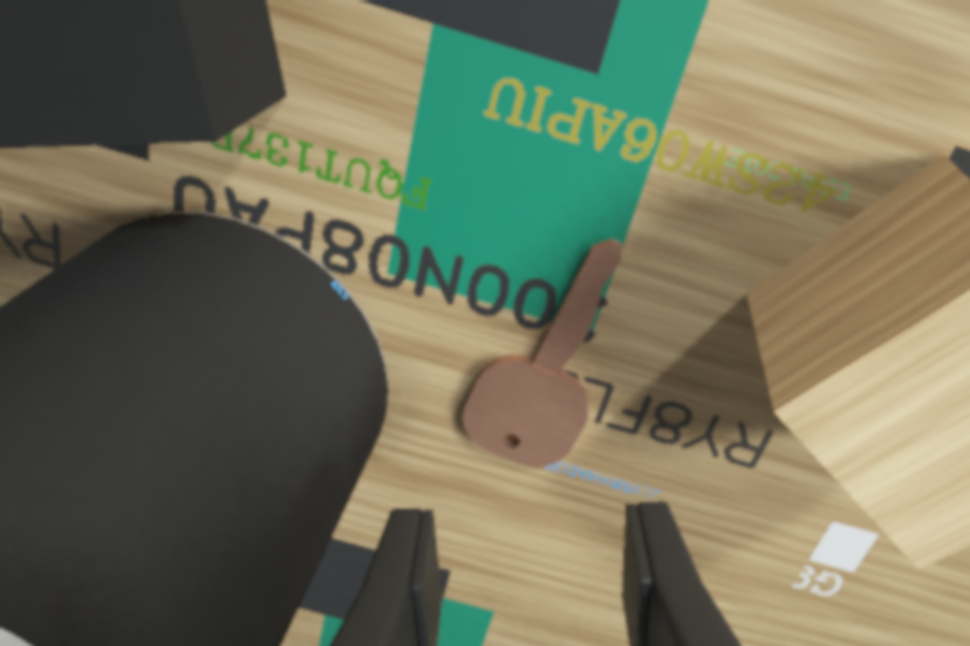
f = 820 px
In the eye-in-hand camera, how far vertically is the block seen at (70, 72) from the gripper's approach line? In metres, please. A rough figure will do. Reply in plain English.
A correction of 0.07 metres up.
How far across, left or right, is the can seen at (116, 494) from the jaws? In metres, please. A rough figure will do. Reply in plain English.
Around 0.05 metres to the left.
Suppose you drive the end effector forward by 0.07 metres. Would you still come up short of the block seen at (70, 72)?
No.
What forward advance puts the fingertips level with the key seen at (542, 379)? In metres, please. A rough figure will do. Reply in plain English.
Approx. 0.05 metres.
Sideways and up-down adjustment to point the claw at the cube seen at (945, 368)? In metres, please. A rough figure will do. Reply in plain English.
That's 0.06 metres to the right and 0.03 metres up.
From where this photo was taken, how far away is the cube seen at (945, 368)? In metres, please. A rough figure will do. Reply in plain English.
It's about 0.12 metres away.
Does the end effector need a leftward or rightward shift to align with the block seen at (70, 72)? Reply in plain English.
My answer: left.
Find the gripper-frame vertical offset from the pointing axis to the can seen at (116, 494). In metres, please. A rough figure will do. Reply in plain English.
Just 0.03 metres up.
